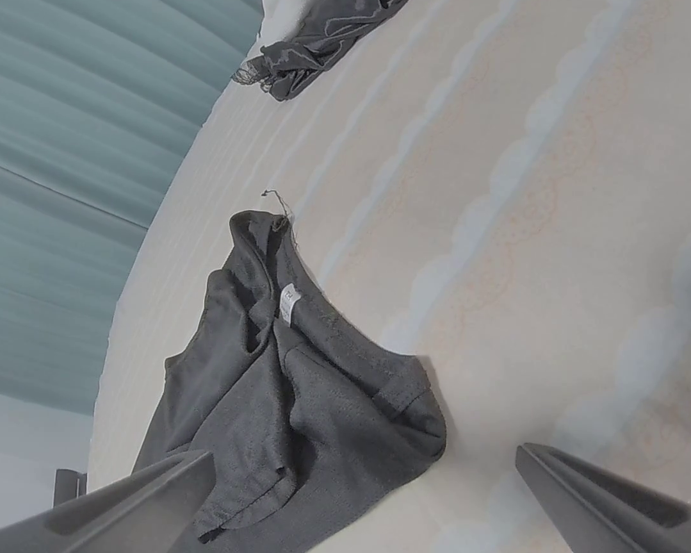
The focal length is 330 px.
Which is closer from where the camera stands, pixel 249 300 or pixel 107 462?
pixel 249 300

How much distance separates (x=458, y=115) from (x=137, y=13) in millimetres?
1725

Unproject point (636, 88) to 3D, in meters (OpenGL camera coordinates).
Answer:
(0.108, 0.071, -0.088)

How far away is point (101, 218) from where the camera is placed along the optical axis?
1.471m

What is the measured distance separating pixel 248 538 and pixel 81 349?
7.585 ft

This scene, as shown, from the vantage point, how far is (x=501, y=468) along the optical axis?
89 millimetres

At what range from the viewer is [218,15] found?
124.0 centimetres

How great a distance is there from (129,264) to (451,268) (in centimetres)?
197.1

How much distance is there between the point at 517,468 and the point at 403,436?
4.2 cm

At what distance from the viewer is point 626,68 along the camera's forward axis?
3.64 inches

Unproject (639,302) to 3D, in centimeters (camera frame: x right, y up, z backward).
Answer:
(8.4, -0.7, -7.5)

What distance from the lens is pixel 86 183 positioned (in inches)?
53.47

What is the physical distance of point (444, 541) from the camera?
0.091m

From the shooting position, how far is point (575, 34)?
0.114m

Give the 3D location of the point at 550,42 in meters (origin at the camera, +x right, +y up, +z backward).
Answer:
(0.098, 0.114, -0.125)

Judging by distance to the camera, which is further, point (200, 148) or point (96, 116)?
point (96, 116)

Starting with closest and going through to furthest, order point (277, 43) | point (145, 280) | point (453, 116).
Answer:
point (453, 116) < point (277, 43) < point (145, 280)

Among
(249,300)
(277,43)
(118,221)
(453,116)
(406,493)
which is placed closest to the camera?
(406,493)

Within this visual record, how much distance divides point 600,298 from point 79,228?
2004 millimetres

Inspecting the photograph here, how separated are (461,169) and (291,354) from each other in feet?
0.402

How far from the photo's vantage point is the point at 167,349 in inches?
16.19

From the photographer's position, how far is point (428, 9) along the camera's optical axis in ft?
0.731

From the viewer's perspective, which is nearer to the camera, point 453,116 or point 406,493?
point 406,493
